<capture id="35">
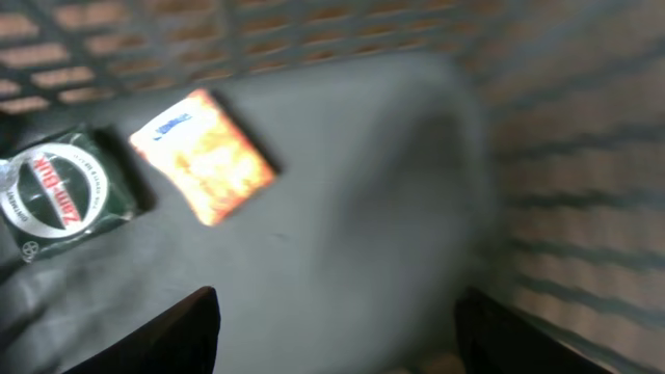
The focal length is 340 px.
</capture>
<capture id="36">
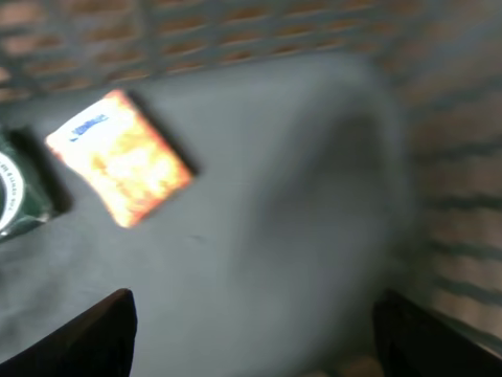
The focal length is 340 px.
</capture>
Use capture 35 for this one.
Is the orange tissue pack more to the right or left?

Left

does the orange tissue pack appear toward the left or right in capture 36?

Left

